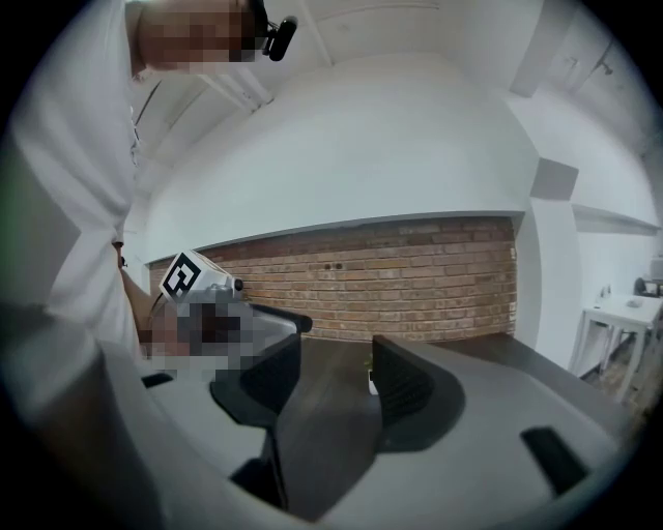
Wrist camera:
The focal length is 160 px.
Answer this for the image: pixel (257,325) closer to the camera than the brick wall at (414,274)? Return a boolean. true
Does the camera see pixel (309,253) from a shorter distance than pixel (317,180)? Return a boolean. false
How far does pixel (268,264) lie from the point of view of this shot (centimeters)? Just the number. 106.5
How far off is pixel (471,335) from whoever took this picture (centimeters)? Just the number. 65.1
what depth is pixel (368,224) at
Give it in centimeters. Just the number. 86.7
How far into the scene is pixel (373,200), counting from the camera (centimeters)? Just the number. 72.4
